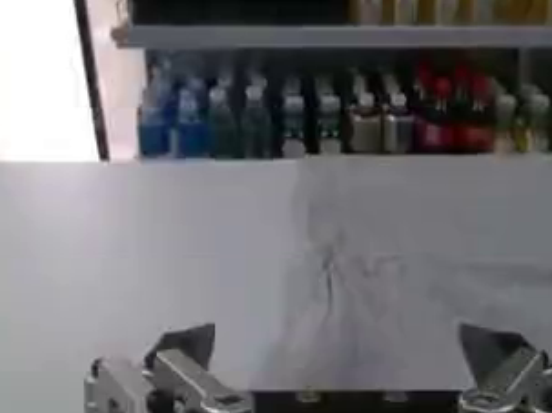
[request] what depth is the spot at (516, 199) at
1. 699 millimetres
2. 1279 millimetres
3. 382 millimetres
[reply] 3.
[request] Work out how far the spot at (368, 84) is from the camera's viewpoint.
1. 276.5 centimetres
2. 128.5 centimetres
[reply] 2.
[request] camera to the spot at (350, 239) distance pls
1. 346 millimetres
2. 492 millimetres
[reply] 1.
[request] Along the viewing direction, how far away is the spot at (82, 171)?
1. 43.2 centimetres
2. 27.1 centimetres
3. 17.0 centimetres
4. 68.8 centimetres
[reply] 1.
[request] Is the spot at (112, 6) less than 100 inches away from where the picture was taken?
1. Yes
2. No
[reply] 1.
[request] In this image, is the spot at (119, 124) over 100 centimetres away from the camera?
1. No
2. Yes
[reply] 2.
